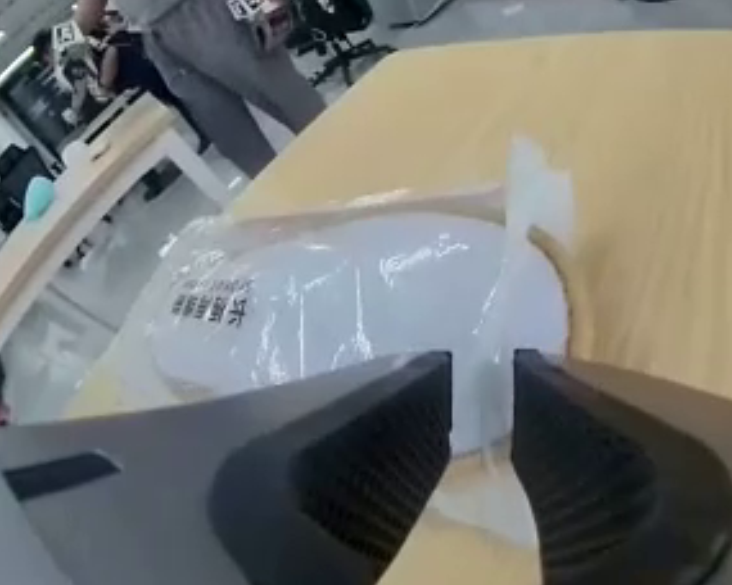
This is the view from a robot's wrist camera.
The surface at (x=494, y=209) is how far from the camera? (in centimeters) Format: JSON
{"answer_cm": 19.4}
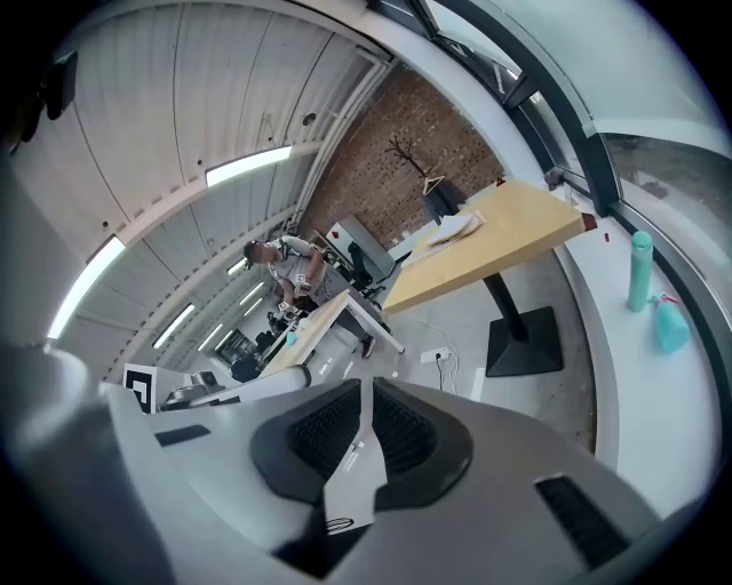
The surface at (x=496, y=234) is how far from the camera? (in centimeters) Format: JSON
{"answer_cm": 38.6}
